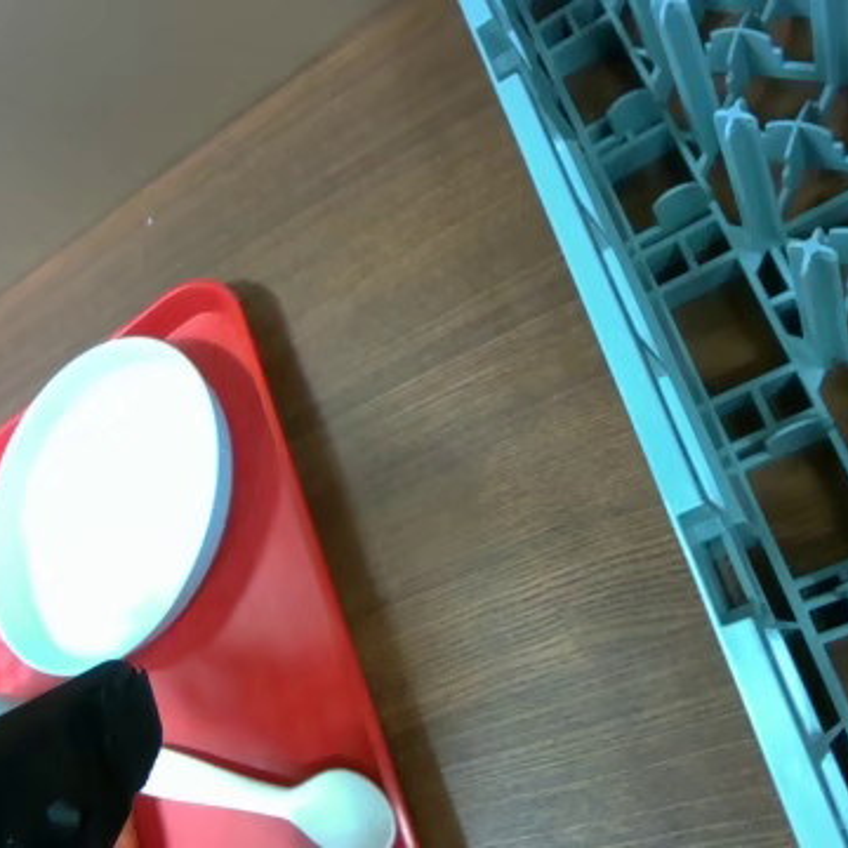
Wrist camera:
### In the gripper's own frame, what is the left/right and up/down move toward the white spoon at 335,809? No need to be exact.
7 cm to the left, then 20 cm down

